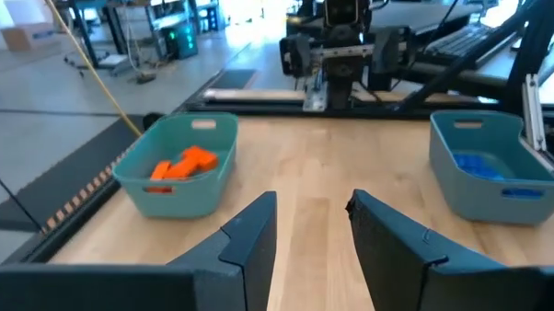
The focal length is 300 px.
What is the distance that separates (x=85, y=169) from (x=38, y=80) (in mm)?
2987

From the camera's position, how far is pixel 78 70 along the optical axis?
450.8 cm

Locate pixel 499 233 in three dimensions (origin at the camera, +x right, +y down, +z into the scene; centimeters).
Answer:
(28.8, 10.1, 37.3)

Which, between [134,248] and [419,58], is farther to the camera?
[419,58]

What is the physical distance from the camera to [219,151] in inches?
22.51

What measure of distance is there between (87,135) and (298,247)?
2.846 metres

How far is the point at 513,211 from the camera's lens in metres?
0.363

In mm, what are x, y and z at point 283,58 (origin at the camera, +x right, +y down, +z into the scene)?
(11, -146, 450)

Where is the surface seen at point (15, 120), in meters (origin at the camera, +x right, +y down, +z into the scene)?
(-2.628, -0.355, 3.034)

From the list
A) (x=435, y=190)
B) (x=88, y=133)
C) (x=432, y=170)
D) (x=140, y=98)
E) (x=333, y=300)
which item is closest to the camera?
(x=333, y=300)

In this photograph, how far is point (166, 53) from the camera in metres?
4.777

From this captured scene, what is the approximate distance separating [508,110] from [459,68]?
0.147 meters

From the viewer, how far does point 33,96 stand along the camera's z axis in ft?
11.949

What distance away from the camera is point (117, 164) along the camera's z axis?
0.418 metres

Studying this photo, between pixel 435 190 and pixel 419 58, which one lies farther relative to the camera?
pixel 419 58

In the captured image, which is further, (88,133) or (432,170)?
(88,133)

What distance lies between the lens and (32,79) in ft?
13.812

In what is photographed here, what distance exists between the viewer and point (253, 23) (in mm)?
5578

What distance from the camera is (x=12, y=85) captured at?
4.037 metres

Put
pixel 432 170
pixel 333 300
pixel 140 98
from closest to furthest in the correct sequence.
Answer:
pixel 333 300, pixel 432 170, pixel 140 98

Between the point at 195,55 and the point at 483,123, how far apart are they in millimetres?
5006

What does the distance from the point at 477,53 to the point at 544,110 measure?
0.763ft

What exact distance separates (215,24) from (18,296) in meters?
6.079
